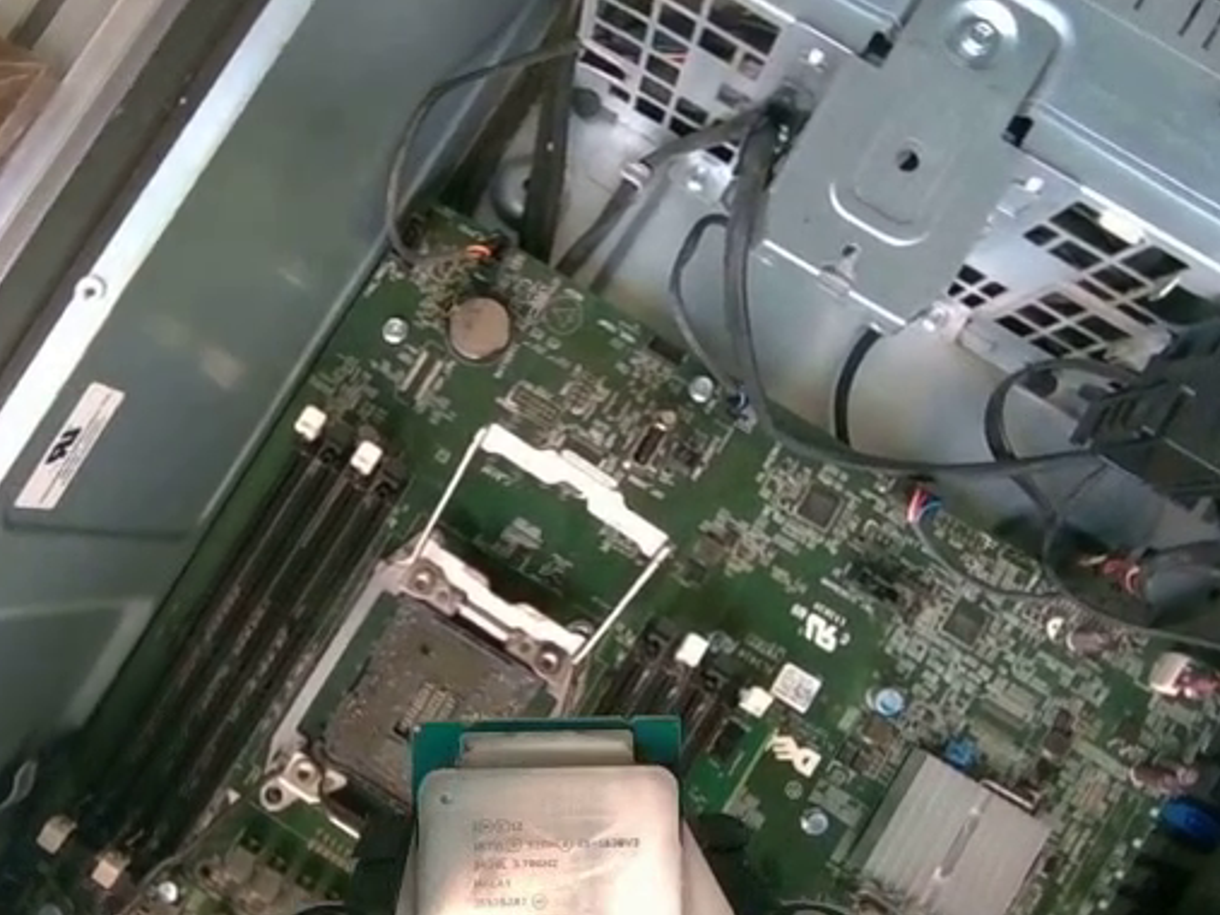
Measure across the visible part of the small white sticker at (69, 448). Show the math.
Physical size ≈ 3.0 cm
Edge pixels: (31, 509), (107, 389)
Size in pixels = √((107 - 31)² + (509 - 389)²) = 142 px
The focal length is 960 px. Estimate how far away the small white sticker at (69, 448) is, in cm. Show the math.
Depth = focal length × physical size / size in pixels = 960 × 3.0 / 142 = 20.3 cm
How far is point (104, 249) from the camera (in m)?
0.162
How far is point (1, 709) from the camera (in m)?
0.252
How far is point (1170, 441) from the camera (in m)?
0.230
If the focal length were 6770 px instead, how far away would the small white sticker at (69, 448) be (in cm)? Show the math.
Depth = focal length × physical size / size in pixels = 6770 × 3.0 / 142 = 143.0 cm
